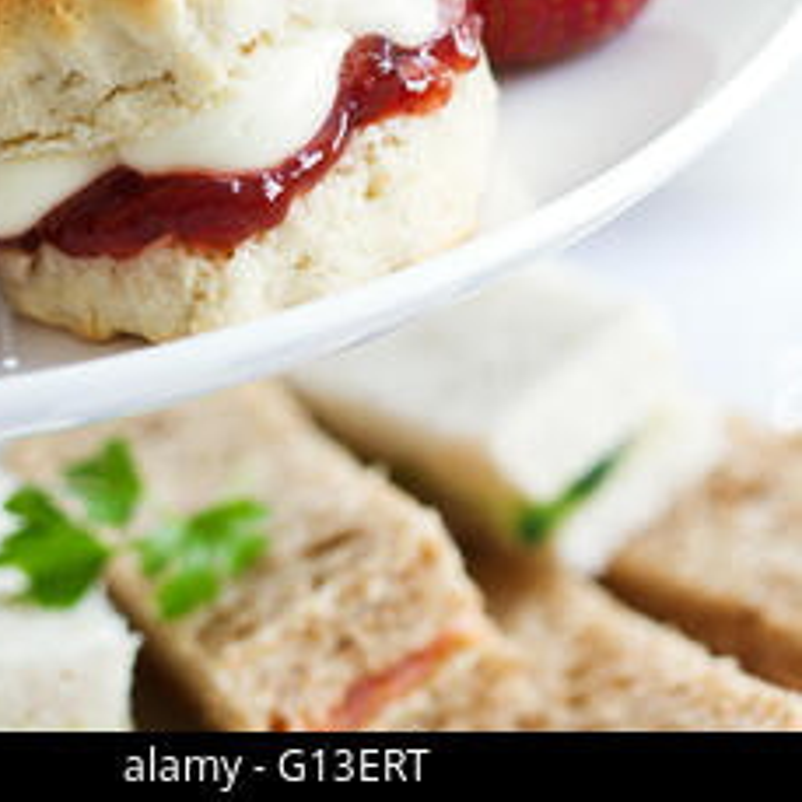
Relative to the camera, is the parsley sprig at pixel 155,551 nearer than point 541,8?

No.

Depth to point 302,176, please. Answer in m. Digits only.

0.342

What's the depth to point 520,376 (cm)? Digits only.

47.8

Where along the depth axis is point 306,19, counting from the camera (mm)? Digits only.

345

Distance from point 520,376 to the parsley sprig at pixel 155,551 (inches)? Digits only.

2.4

